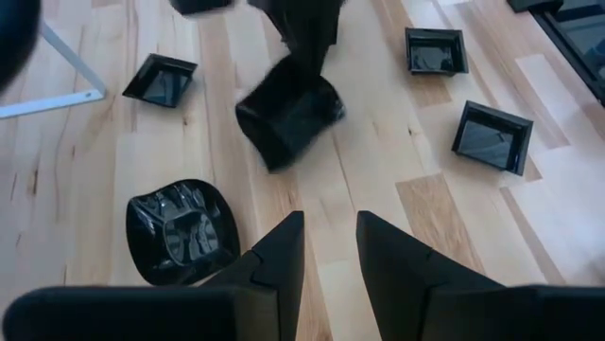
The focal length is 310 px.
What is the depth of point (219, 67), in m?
0.354
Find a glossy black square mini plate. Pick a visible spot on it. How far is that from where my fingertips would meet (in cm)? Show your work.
Where the fingertips would meet: pixel (332, 227), depth ≈ 11.0 cm
Glossy black square mini plate: pixel (494, 133), depth ≈ 29.4 cm
Forward = object depth - fingertip depth = 29.4 - 11.0 = 18.4 cm
Right of the fingertips ≈ 17.4 cm
Down from the fingertips ≈ -5.8 cm
Distance = sqrt(forward^2 + right^2 + down^2) = sqrt(18.4^2 + 17.4^2 + (-5.8)^2) = 26.0 cm
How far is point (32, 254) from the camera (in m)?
0.273
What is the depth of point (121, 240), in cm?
27.5
